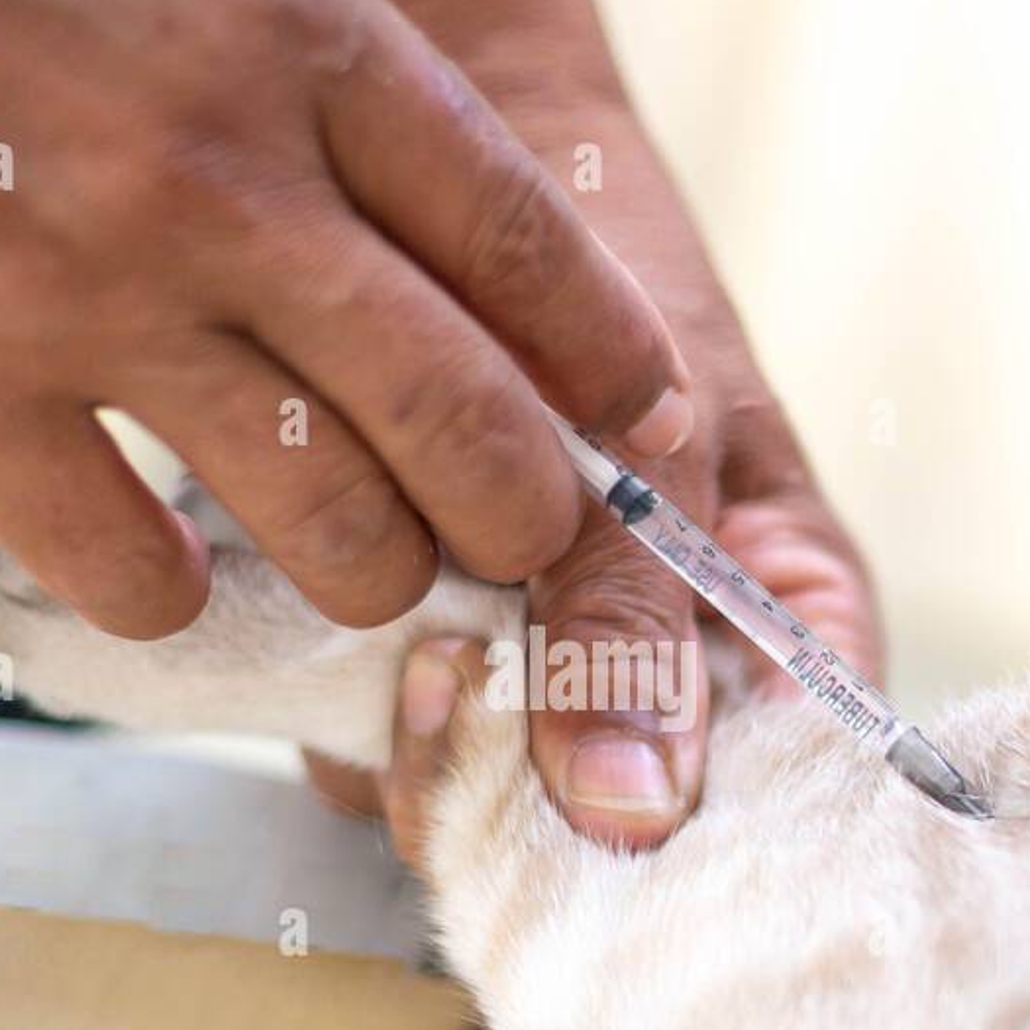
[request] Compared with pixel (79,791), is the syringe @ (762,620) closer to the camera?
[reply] Yes.
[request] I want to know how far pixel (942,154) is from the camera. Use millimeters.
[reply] 466 millimeters.
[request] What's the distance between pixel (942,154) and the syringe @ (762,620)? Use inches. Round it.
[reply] 7 inches.
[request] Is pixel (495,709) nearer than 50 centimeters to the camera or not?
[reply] Yes.
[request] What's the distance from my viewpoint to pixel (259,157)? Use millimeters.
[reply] 270 millimeters.
